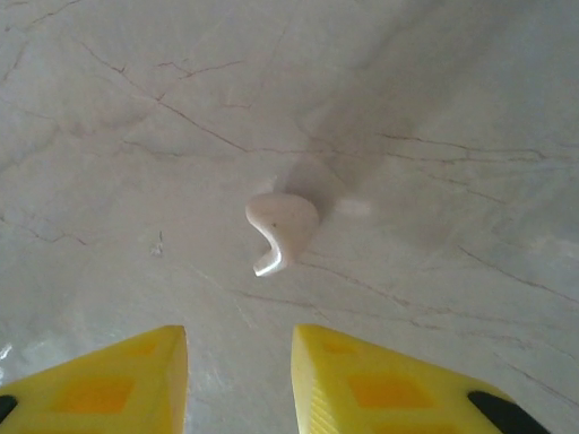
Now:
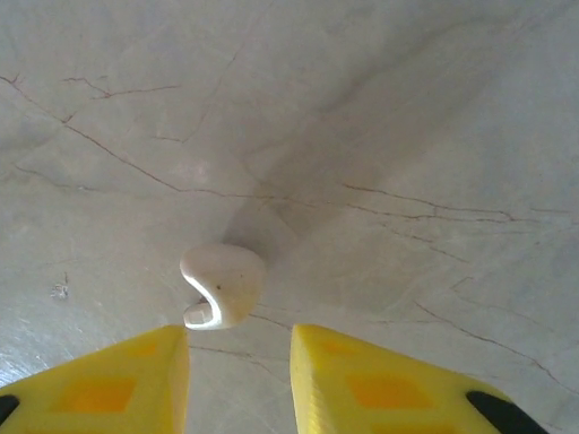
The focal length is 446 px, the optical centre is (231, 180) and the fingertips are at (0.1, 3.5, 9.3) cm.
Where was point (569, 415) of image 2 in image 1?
out of view
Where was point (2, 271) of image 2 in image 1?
[114, 232]
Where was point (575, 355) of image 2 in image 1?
out of view
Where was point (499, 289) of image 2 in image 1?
[541, 230]
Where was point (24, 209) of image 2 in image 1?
[130, 177]
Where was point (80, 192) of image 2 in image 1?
[171, 159]
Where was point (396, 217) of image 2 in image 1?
[432, 162]
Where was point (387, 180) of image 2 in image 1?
[419, 128]
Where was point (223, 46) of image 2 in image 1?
[275, 24]
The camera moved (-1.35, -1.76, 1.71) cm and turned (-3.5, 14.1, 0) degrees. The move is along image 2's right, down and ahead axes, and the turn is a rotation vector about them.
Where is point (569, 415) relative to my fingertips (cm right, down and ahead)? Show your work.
Match in image 1: out of view, so can't triangulate
Depth by eye ≈ 9.7 cm
Right of the camera = (x − centre x) × depth ÷ focal length = (569 − 231) × 9.7 ÷ 446 = 7.4 cm
Down from the camera = (y − centre y) × depth ÷ focal length = (415 − 180) × 9.7 ÷ 446 = 5.1 cm
From the fingertips = (right, down, depth) − fingertips = (7.4, 5.1, 9.7) − (0.1, 3.5, 9.3) = (7.3, 1.6, 0.4) cm
Between the fingers? no
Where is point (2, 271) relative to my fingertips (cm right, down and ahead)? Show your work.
Match in image 1: (114, 232)
Lens distortion: small
Without the rotation = (114, 232) rotated by (3.5, -14.1, 0) degrees = (-13, 208)
Shift in y = 208 − 271 = -63 px
Pixels from centre = 208 − 180 = 28 px
Depth = (focal length × move down − pixels from centre × move ahead) ÷ shift = (446 × (-1.76) − 28 × 1.71) ÷ (-63) = (-784.96 − 47.88) ÷ (-63) = -832.84 ÷ (-63) = 13.2 cm
Right of the camera = (x − centre x) × depth ÷ focal length = (2 − 231) × 13.2 ÷ 446 = -6.8 cm
Down from the camera = (y − centre y) × depth ÷ focal length = (271 − 180) × 13.2 ÷ 446 = 2.7 cm
From the fingertips = (right, down, depth) − fingertips = (-6.8, 2.7, 13.2) − (0.1, 3.5, 9.3) = (-6.9, -0.8, 3.9) cm
Between the fingers? no
